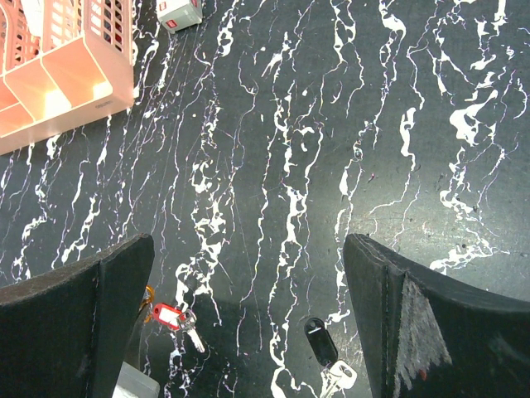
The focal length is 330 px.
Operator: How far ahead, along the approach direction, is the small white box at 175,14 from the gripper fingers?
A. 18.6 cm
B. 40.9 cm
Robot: B
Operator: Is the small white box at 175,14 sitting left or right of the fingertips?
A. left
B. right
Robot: A
